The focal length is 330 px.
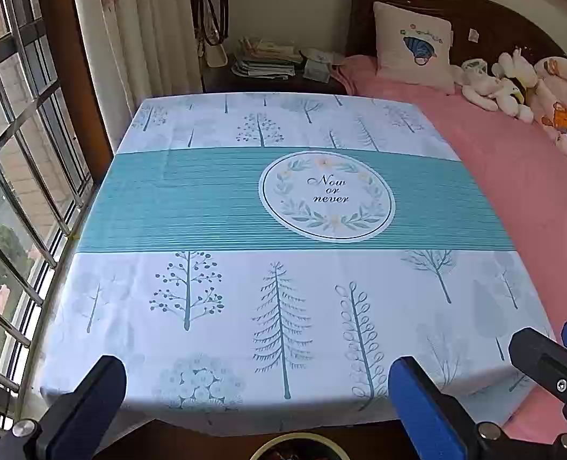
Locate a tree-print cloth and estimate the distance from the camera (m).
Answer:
(282, 249), 0.408 m

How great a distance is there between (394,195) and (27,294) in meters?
0.82

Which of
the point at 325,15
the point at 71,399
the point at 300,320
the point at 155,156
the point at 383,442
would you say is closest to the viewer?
the point at 71,399

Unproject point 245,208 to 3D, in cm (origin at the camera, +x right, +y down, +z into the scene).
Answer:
(-5.2, -2.9, 45.2)

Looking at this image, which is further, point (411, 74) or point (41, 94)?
point (411, 74)

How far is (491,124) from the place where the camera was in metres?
1.11

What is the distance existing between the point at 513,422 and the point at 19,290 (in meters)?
1.05

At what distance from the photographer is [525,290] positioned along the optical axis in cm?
39.2

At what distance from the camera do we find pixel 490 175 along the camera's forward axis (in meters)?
0.84

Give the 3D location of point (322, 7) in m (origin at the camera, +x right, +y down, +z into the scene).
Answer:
(0.206, -1.061, 1.302)

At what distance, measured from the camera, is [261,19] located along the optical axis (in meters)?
1.32

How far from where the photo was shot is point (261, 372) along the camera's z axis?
0.30 metres

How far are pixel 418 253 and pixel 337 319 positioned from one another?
0.16 m

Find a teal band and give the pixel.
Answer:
(201, 202)

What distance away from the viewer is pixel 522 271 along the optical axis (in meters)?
0.42

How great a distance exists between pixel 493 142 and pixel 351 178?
2.794ft

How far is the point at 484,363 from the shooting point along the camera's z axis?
1.031 feet

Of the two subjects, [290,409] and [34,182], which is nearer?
[290,409]

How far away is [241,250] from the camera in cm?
40.2
